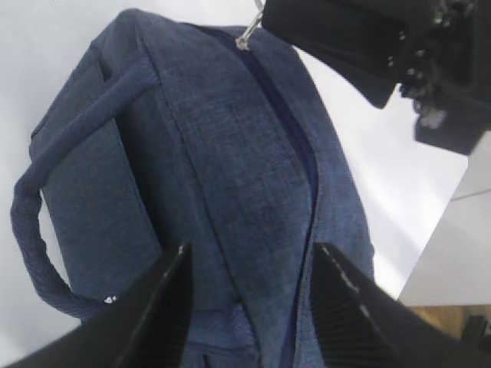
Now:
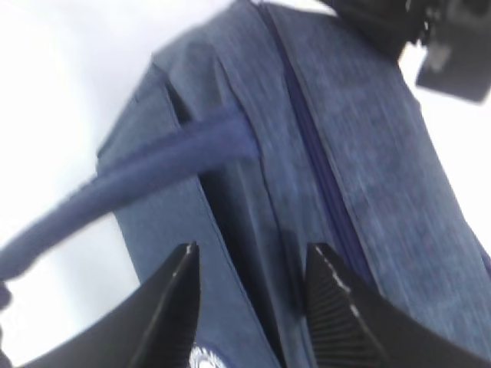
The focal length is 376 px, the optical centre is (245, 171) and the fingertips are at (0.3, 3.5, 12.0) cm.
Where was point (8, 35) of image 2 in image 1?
out of view
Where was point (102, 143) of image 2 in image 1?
[38, 126]
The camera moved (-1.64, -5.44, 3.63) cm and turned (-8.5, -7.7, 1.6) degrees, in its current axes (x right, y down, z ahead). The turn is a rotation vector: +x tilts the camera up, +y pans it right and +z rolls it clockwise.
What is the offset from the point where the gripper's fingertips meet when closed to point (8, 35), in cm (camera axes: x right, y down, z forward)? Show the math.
In image 1: out of view, so can't triangulate
Depth by eye ~ 23.8 cm
Right of the camera = (x - centre x) * depth / focal length = (8 - 245) * 23.8 / 376 = -15.0 cm
Down from the camera = (y - centre y) * depth / focal length = (35 - 171) * 23.8 / 376 = -8.6 cm
From the fingertips = (right, down, depth) - fingertips = (-15.0, -8.6, 23.8) - (0.3, 3.5, 12.0) = (-15.3, -12.1, 11.8) cm
Between the fingers? no
